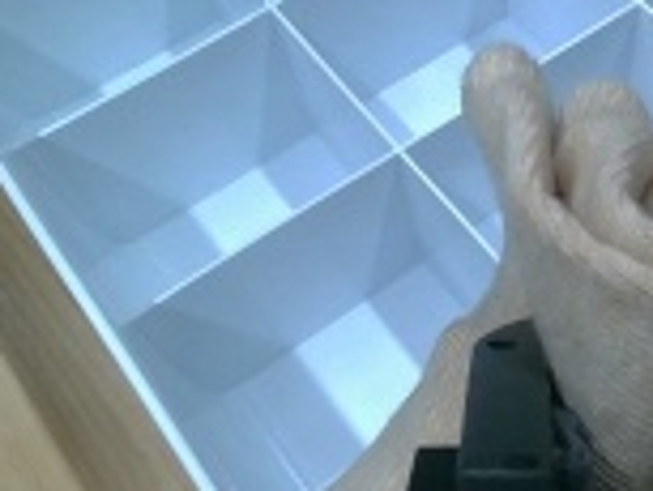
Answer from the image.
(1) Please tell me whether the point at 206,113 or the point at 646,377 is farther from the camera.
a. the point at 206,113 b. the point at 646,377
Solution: a
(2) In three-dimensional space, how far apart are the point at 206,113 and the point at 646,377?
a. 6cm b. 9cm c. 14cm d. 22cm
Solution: d
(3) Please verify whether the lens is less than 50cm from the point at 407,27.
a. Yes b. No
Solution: a
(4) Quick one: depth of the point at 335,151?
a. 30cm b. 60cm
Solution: a
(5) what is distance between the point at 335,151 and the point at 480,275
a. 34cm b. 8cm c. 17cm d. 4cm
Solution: b
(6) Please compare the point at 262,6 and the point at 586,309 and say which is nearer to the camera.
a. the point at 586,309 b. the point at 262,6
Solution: a
